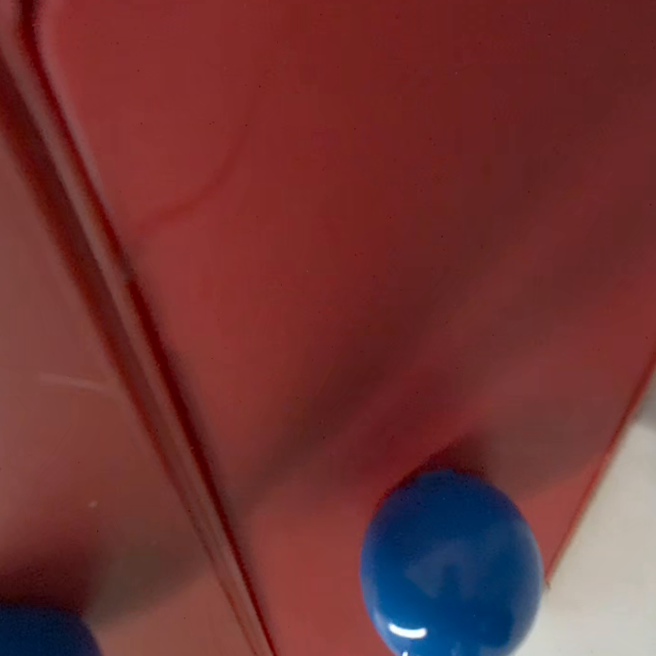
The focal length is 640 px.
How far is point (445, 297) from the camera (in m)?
0.074
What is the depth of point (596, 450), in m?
0.117
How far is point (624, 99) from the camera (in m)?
0.060
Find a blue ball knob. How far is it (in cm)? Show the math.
Position in the image: (450, 564)
Edge pixels: (364, 545), (538, 603)
Apparent size = sqrt((538 - 364)^2 + (603 - 545)^2) = 183 px
Physical size: about 2.9 cm
Distance = focal length * physical size / apparent size = 640 * 2.9 / 183 = 10.1 cm
